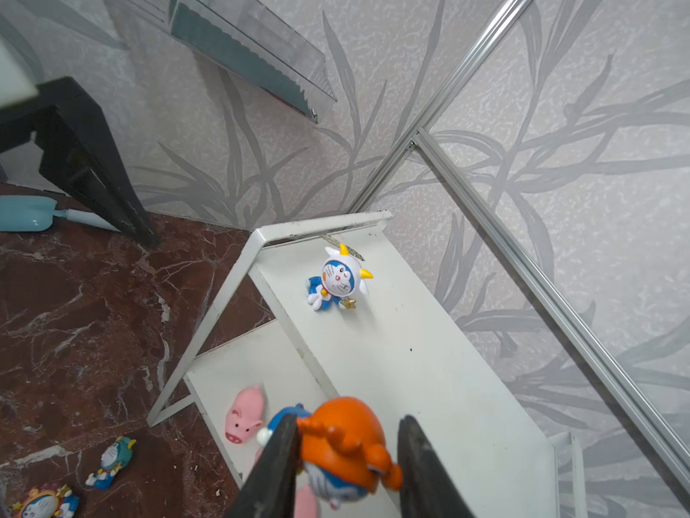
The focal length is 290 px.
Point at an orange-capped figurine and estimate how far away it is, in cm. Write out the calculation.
Position in the image: (345, 456)
Endpoints: (304, 467), (384, 437)
Span in the image = √((384 − 304)² + (467 − 437)²) = 85 px
Actual span ≈ 2.5 cm
Distance = focal length × actual span ÷ span in the image = 290 × 2.5 ÷ 85 = 8.5 cm
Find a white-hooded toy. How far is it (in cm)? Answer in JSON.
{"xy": [342, 277], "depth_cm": 19.4}
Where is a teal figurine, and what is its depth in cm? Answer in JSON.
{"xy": [118, 454], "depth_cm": 33.4}
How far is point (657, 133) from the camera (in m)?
0.44
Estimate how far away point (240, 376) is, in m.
0.33
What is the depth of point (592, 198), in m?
0.49
